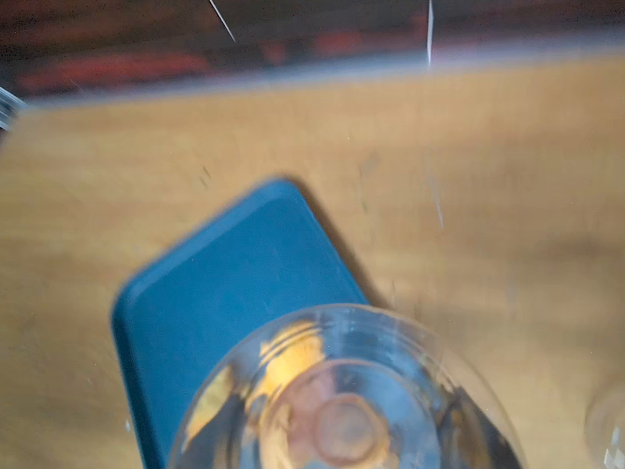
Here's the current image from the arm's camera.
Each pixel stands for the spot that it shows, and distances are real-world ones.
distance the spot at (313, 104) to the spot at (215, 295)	0.226 meters
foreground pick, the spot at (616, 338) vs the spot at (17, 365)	The spot at (616, 338)
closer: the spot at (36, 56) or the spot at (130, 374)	The spot at (130, 374)
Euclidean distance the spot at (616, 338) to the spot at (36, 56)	0.742 meters
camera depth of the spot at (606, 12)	0.280 meters
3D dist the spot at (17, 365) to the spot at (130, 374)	0.155 meters
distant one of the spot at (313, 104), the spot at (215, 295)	The spot at (313, 104)
